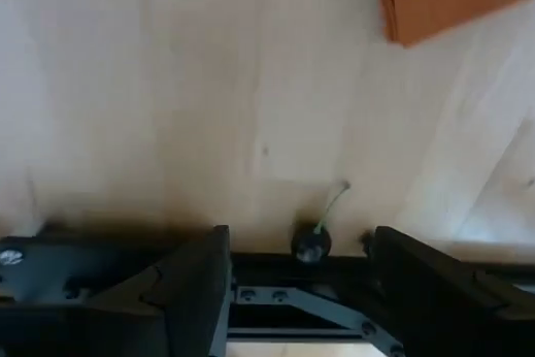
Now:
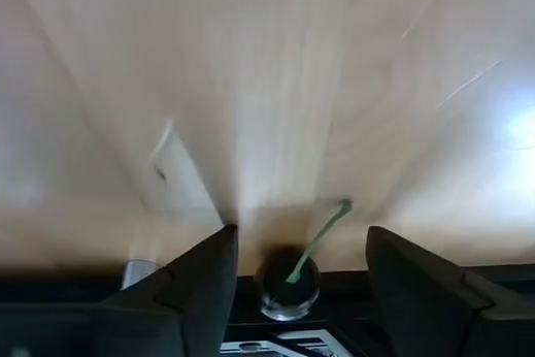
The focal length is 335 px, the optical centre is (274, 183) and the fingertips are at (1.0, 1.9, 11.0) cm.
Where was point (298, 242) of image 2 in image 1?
[318, 212]
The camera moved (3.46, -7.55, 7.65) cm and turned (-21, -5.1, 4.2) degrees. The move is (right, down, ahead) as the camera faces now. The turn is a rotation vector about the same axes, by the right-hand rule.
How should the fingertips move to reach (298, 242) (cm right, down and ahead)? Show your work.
Same point in image 1: (318, 212)
Lens distortion: small
Without the rotation = (318, 212) rotated by (21, 5.1, -4.2) degrees = (349, 81)
Disparity in y = 81 - 242 = -161 px
Pixels from centre = 81 - 183 = -102 px
Depth = (focal length * move down - pixels from centre * move ahead) / disparity = (335 * (-7.55) - (-102) * 7.65) / (-161) = (-2529.25 - (-780.3)) / (-161) = -1748.95 / (-161) = 10.9 cm
Right of the camera = (x - centre x) * depth / focal length = (298 - 274) * 10.9 / 335 = 0.8 cm
Down from the camera = (y - centre y) * depth / focal length = (242 - 183) * 10.9 / 335 = 1.9 cm
From the fingertips = (right, down, depth) - fingertips = (0.8, 1.9, 10.9) - (1.0, 1.9, 11.0) = (-0.2, 0.0, -0.1) cm
If I closed now, would that point be between the fingertips? yes
